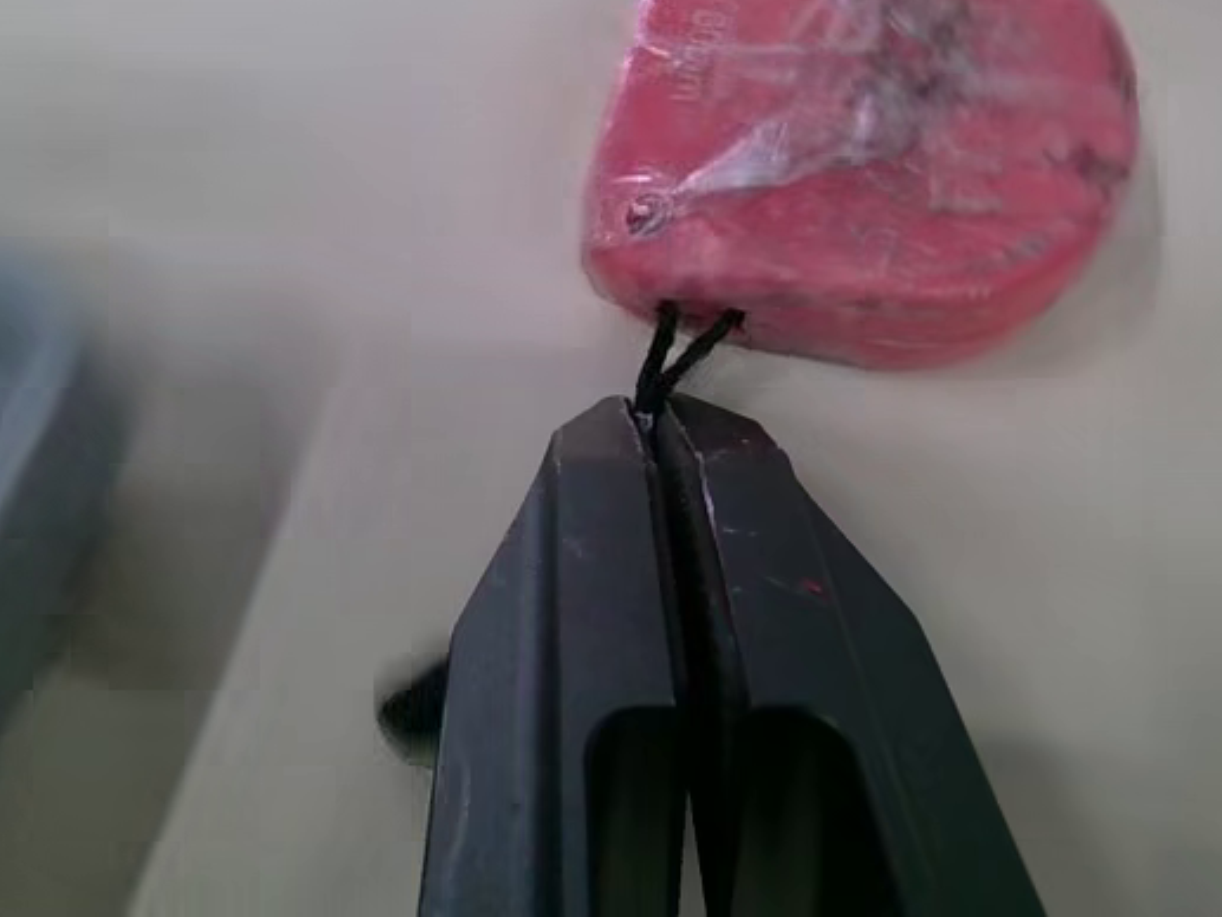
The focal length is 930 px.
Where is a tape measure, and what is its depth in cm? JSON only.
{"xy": [859, 138], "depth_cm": 9.4}
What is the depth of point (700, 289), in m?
0.09
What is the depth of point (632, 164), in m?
0.10
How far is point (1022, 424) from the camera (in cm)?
9.6
